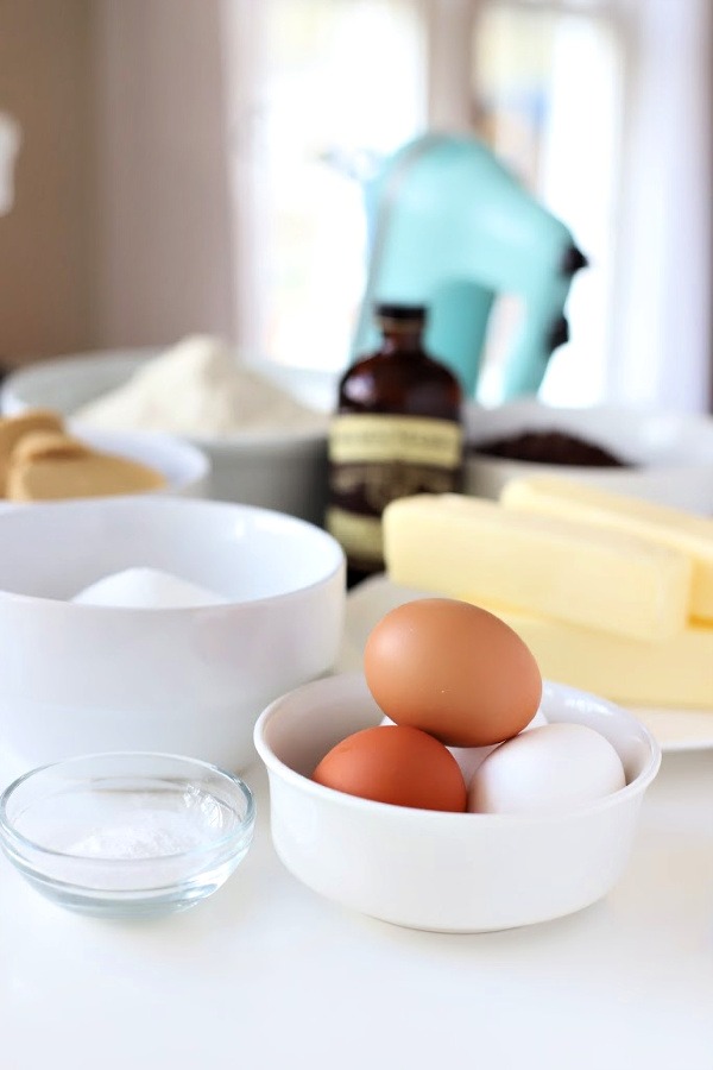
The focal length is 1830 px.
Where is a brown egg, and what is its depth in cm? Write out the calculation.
Pixel: (452, 672)
Edge pixels: (368, 639), (535, 707)
Size in the image = √((535 - 368)² + (707 - 639)²) = 180 px
Real size ≈ 5.5 cm
Depth = focal length × real size / size in the image = 1830 × 5.5 / 180 = 55.9 cm
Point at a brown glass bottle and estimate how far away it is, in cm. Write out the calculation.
Pixel: (391, 435)
Edge pixels: (353, 583), (422, 307)
Size in the image = √((422 - 353)² + (583 - 307)²) = 284 px
Real size ≈ 13.3 cm
Depth = focal length × real size / size in the image = 1830 × 13.3 / 284 = 85.7 cm
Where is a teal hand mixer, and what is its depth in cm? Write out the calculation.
Pixel: (466, 258)
Edge pixels: (399, 151), (542, 379)
Size in the image = √((542 - 399)² + (379 - 151)²) = 269 px
Real size ≈ 16.1 cm
Depth = focal length × real size / size in the image = 1830 × 16.1 / 269 = 109.5 cm
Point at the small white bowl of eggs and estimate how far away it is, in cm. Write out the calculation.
Pixel: (447, 788)
Edge pixels: (262, 756), (639, 806)
Size in the image = √((639 - 262)² + (806 - 756)²) = 380 px
Real size ≈ 11.1 cm
Depth = focal length × real size / size in the image = 1830 × 11.1 / 380 = 53.5 cm
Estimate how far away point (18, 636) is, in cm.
57.1
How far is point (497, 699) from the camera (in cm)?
55.0
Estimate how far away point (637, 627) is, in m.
0.664
